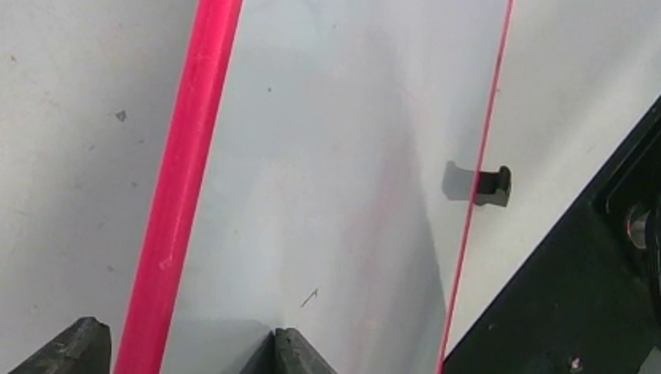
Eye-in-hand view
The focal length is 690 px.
<question>Quick check: how far is the board seen at [351, 112] from the small black clip seen at [489, 185]? Use a full sentence.</question>
<answer>Between the board seen at [351, 112] and the small black clip seen at [489, 185], the distance is 23.8 cm.</answer>
<question>the small black clip seen at [489, 185] or the board seen at [351, 112] nearer to camera
Use a full sentence.</question>
<answer>From the camera's viewpoint, the closer of the small black clip seen at [489, 185] and the board seen at [351, 112] is the board.</answer>
<question>Depth reading at the surface at [384, 56]? Use a full sentence.</question>
<answer>The depth of the surface at [384, 56] is 20.0 cm.</answer>
<question>what is distance of the surface at [368, 288] to the camera
Use a full sentence.</question>
<answer>Along the camera's viewing axis, the surface at [368, 288] is 20.4 cm out.</answer>
<question>Estimate the real-world distance between the surface at [160, 10] and the surface at [532, 193]. Use a full sentence.</question>
<answer>Going straight from the surface at [160, 10] to the surface at [532, 193] covers 25.6 cm.</answer>
<question>At what distance from the camera does the surface at [563, 53] appear? Use a full sentence.</question>
<answer>The depth of the surface at [563, 53] is 47.3 cm.</answer>
